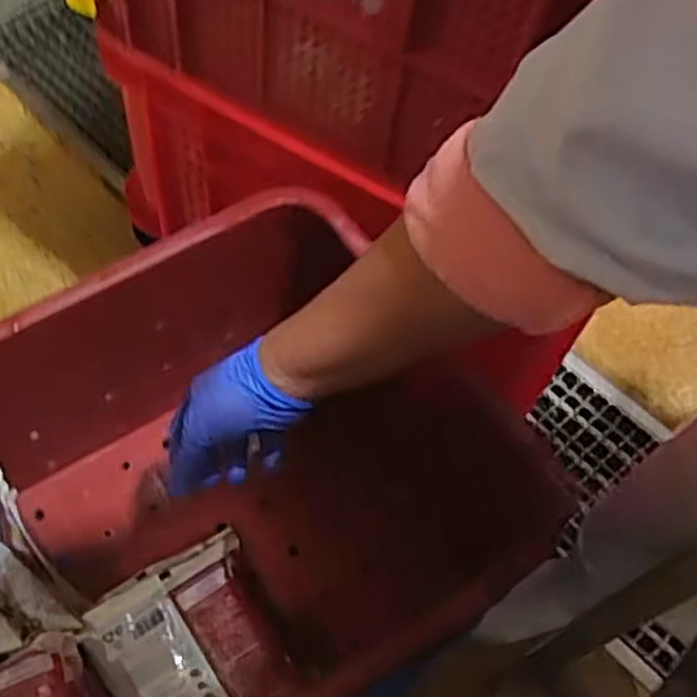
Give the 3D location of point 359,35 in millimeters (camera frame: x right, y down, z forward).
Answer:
(6, -220, 595)

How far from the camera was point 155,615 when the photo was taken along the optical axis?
0.639m

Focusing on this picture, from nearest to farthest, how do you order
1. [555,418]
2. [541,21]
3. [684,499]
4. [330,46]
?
[541,21], [330,46], [684,499], [555,418]

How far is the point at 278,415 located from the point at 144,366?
0.265m

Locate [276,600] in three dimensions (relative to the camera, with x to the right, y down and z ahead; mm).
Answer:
(-67, 232, 729)

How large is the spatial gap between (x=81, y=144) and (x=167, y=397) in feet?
2.270

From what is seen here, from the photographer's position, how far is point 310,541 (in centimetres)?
76.7

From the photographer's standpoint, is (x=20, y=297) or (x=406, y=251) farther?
(x=20, y=297)

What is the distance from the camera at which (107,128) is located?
1.406m

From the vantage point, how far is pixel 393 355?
0.459m

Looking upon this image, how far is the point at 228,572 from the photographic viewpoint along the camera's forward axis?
0.660 meters

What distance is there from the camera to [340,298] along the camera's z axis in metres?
0.448

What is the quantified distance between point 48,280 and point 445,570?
774 millimetres

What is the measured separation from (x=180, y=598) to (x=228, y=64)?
1.428 feet

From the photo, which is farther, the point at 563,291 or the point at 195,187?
the point at 195,187

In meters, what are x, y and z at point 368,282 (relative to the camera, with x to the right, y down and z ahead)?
(0.009, -0.034, 0.435)

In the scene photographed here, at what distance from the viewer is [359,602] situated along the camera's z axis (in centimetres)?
71.6

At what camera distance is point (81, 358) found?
0.671 m

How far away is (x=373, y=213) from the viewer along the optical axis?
2.463ft

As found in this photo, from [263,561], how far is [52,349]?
0.913 feet

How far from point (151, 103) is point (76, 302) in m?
0.247

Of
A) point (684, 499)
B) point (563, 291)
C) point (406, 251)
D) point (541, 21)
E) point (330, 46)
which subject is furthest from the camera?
point (684, 499)

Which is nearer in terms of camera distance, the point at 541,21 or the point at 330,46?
the point at 541,21
